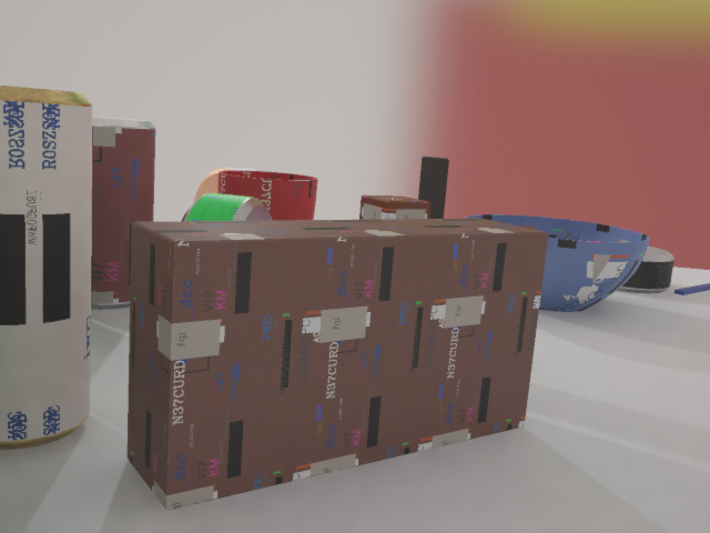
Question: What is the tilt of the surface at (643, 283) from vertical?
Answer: 1°

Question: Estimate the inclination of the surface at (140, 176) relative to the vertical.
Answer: 0°

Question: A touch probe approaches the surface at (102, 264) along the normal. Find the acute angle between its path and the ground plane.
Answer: 0°

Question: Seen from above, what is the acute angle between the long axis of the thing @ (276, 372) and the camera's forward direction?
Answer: 55°

